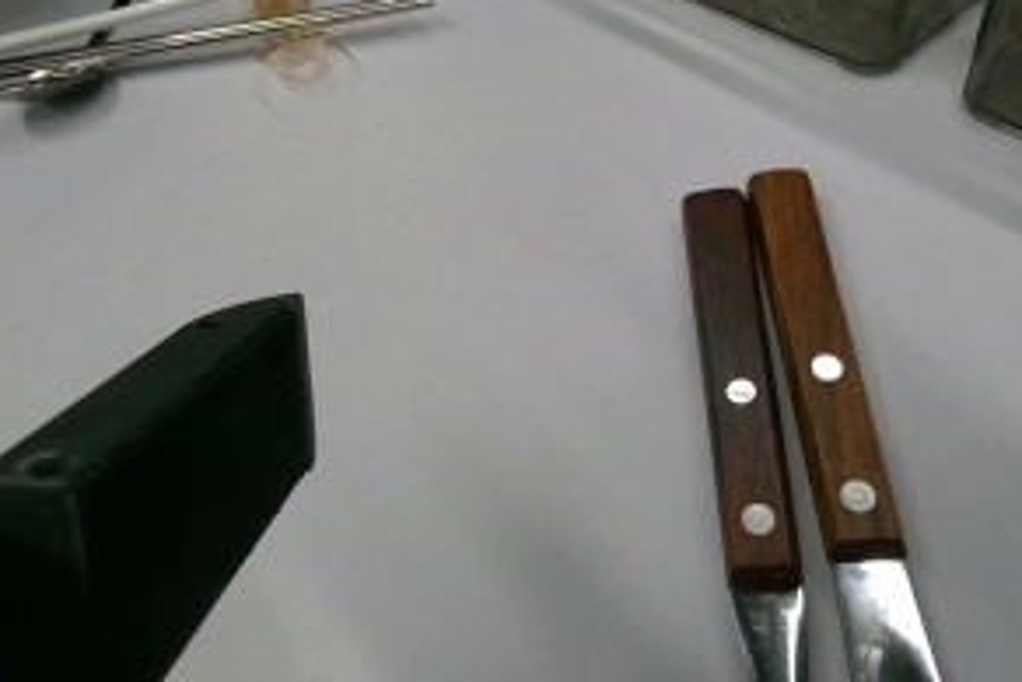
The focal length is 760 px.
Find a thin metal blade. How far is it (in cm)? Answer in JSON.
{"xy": [890, 603], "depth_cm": 12.5}
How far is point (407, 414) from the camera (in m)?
0.170
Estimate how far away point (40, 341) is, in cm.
20.4
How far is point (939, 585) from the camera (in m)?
0.130
